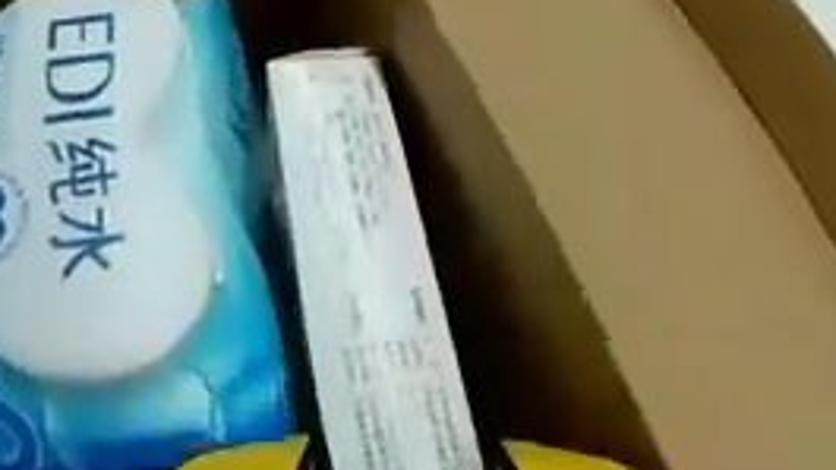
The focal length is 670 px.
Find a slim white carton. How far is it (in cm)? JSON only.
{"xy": [367, 298], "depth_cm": 11.8}
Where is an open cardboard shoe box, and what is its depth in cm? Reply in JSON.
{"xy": [714, 203], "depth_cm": 15.3}
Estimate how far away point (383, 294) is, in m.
0.12
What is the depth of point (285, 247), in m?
0.14
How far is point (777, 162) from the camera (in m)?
0.20
